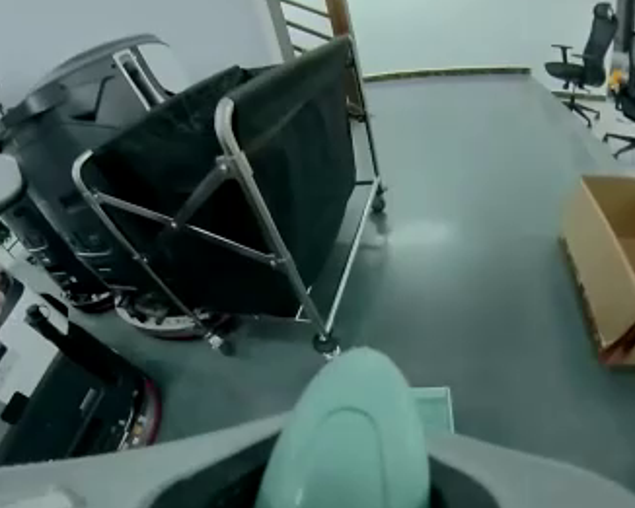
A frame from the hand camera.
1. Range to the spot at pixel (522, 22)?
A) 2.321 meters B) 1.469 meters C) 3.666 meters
A
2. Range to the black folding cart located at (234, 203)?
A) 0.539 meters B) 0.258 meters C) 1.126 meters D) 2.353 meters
A
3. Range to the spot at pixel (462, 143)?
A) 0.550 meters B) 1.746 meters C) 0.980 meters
B
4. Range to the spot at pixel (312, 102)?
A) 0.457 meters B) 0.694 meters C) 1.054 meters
B
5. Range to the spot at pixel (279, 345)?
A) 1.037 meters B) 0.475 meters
A
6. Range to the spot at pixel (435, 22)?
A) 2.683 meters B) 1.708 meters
A
